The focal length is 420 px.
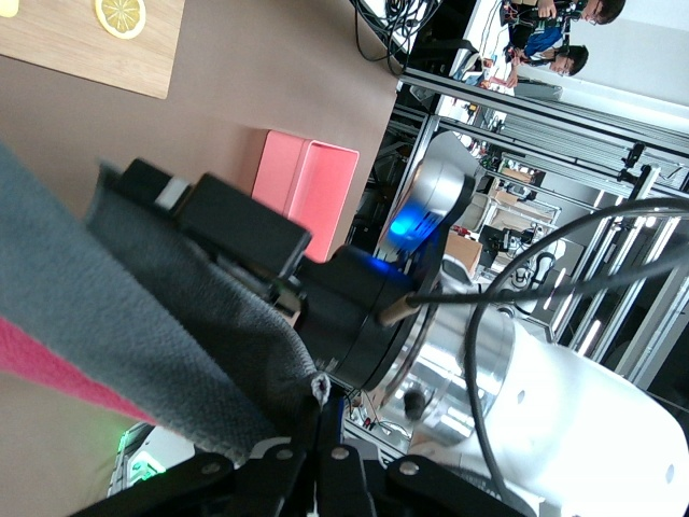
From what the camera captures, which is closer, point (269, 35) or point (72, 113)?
point (72, 113)

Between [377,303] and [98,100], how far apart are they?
45.8cm

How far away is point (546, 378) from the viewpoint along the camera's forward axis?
0.23 meters

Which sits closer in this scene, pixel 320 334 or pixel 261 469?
pixel 261 469

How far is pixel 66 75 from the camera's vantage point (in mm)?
450

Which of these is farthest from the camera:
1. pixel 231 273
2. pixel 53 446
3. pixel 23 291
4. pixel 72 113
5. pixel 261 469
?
pixel 53 446

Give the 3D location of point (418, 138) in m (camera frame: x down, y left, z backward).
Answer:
(-0.582, -0.327, -1.941)

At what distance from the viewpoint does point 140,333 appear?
0.507ft

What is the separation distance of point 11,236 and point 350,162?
87.8cm

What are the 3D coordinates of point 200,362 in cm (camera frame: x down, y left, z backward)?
(3.8, 5.6, -15.8)

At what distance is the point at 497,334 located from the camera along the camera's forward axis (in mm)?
240

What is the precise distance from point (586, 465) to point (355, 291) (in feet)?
0.51

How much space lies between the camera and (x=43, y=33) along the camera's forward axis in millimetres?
413

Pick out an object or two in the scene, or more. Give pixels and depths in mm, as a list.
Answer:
- grey cloth [162,312]: 159 mm

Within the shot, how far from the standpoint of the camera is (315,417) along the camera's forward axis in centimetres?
14.2

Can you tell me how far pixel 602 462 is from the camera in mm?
221

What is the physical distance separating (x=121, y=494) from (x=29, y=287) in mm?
89

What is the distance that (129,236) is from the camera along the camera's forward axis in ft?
0.66
